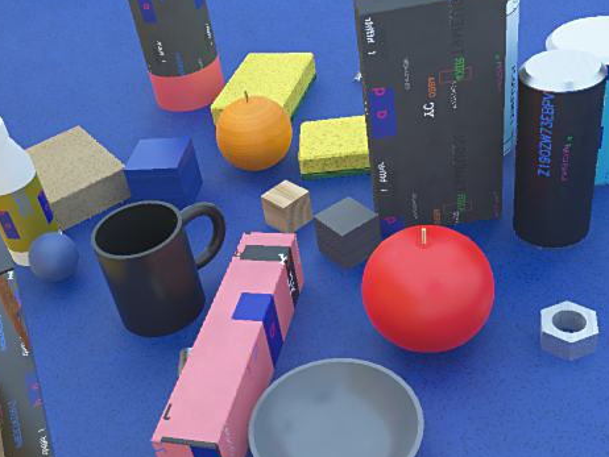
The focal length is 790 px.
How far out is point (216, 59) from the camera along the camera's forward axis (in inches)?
32.69

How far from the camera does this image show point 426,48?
20.74 inches

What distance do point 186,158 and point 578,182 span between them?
1.036ft

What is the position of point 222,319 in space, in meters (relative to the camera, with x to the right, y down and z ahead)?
(-0.053, 0.058, 0.500)

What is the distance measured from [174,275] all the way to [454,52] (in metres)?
0.240

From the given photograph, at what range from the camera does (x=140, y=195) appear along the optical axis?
0.674 meters

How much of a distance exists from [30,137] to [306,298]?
42.2cm

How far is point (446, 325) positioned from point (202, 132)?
0.399 meters

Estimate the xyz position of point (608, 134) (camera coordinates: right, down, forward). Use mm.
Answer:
(223, -69, 598)

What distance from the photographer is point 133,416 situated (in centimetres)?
50.5

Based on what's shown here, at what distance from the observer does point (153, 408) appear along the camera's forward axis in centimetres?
50.8

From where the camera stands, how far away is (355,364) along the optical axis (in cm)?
48.2

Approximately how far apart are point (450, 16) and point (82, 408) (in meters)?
0.352

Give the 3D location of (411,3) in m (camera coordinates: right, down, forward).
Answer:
(0.068, -0.143, 0.511)

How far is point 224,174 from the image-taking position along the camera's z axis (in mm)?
722

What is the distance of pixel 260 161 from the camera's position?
0.690 meters

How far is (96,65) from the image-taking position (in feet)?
3.149

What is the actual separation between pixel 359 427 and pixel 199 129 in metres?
0.416
